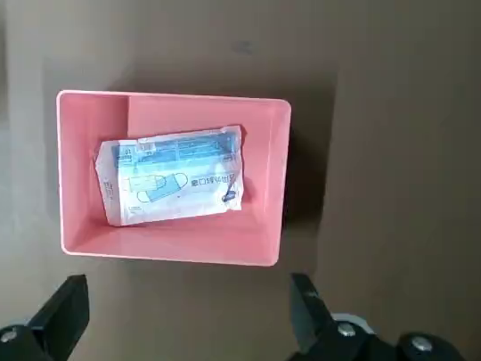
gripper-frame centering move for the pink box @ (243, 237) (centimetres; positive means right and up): (6.2, -12.9)
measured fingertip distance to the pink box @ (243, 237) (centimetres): 43.5
